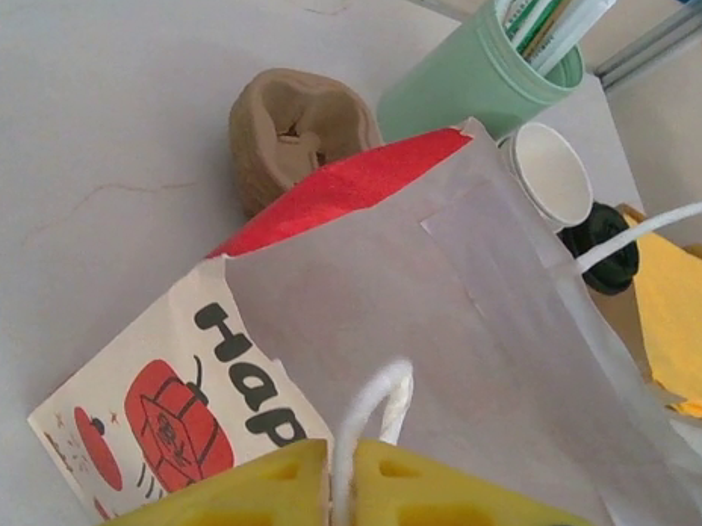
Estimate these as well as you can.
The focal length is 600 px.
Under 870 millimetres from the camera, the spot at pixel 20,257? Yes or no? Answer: yes
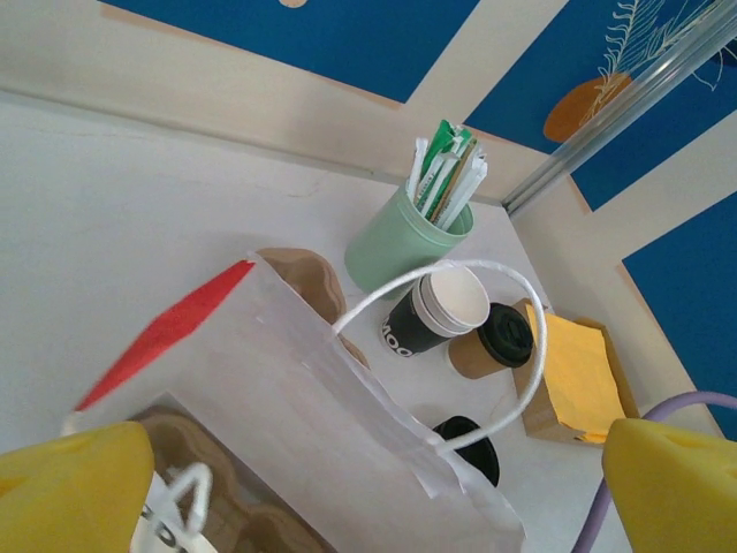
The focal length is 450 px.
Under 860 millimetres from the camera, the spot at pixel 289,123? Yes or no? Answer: yes
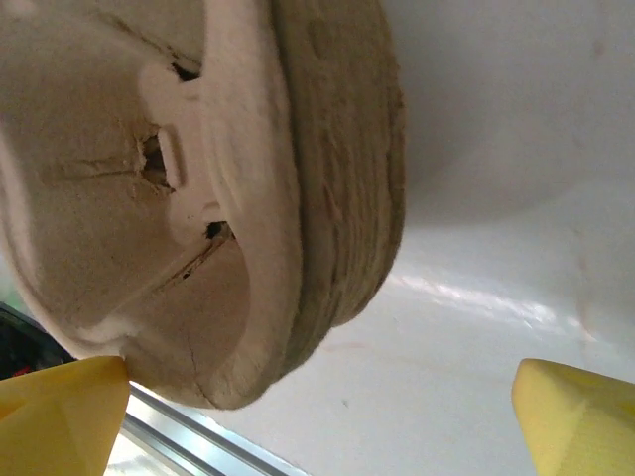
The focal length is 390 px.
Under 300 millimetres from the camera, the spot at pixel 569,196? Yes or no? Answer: yes
